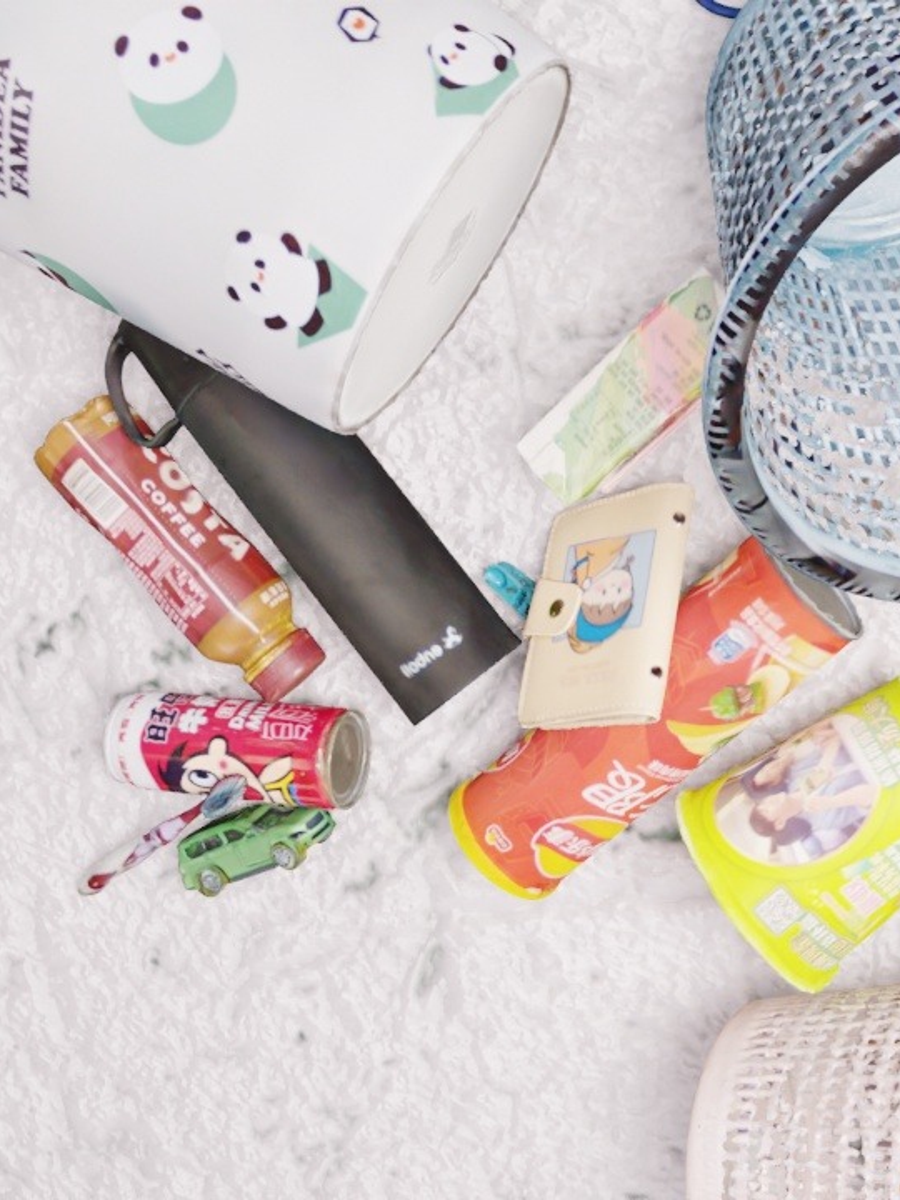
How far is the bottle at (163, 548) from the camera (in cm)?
78.6
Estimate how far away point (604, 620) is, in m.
0.703
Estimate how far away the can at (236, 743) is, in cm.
80.9
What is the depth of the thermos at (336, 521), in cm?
75.7
